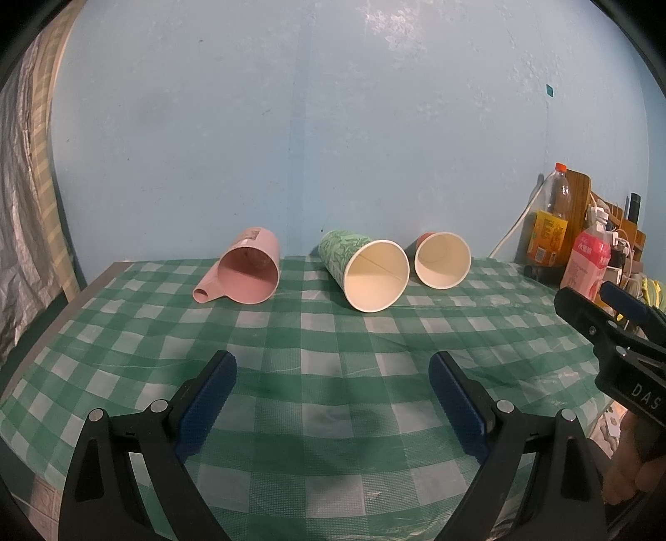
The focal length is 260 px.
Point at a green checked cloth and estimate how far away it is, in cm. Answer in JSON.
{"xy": [331, 438], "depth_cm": 15.1}
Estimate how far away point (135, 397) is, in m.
0.15
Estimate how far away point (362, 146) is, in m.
0.36
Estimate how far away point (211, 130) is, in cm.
31.0
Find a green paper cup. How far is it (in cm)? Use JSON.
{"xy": [371, 269], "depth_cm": 34.0}
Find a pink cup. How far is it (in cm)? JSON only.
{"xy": [246, 275], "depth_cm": 33.5}
